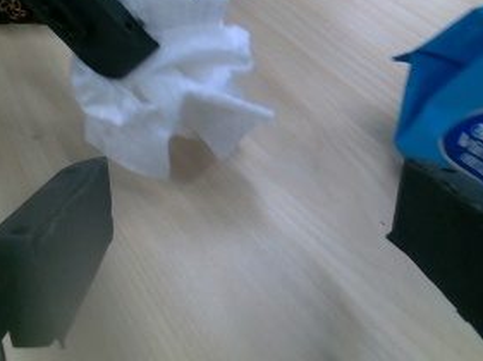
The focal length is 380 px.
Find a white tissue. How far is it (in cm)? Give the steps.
Location: (177, 98)
Edges: (74, 87), (246, 34)
Size in the image = √((246 − 74)² + (87 − 34)²) = 180 px
Real size ≈ 6.2 cm
Depth = focal length × real size / size in the image = 380 × 6.2 / 180 = 13.1 cm
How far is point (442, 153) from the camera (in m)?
0.132
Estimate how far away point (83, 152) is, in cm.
17.2
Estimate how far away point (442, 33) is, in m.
0.132
